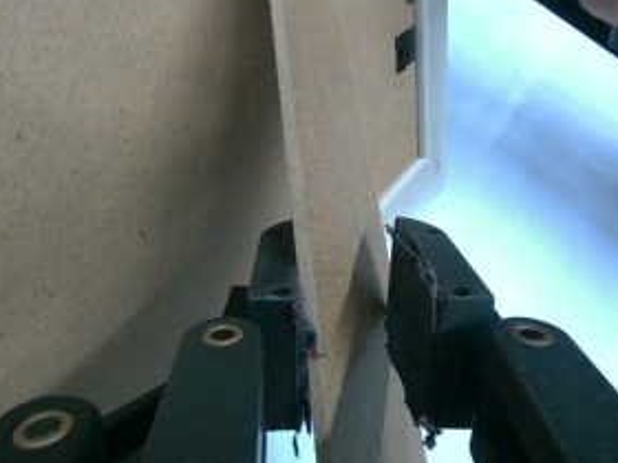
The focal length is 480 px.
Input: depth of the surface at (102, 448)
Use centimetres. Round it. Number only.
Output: 6
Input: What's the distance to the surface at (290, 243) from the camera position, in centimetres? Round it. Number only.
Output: 10
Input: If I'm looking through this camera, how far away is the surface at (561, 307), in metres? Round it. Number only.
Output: 0.26
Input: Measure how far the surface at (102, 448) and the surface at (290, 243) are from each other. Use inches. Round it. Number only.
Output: 2
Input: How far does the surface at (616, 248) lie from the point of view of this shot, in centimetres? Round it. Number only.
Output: 30
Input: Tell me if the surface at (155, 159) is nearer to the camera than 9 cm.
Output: No.
